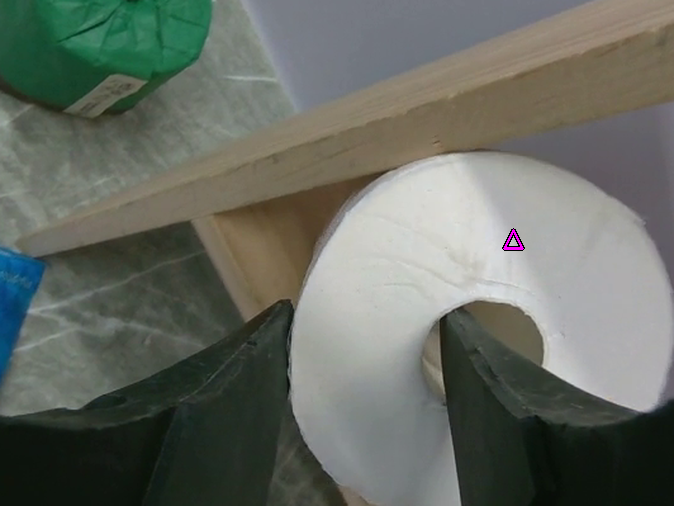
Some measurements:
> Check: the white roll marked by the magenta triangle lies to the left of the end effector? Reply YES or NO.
NO
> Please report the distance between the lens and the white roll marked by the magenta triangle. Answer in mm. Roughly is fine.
131 mm
